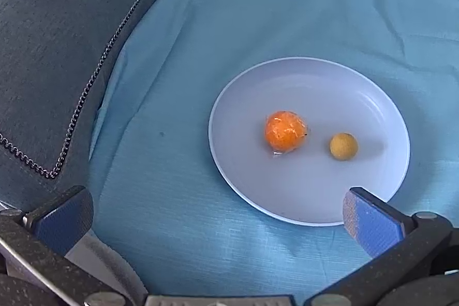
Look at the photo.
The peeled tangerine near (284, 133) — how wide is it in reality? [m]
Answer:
About 0.039 m, judging by the image.
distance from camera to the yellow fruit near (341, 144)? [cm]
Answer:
35.1 cm from the camera.
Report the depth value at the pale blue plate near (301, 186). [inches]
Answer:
Roughly 13.5 in from the viewpoint.
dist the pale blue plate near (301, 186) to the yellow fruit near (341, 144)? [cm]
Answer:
Estimated: 5.5 cm.
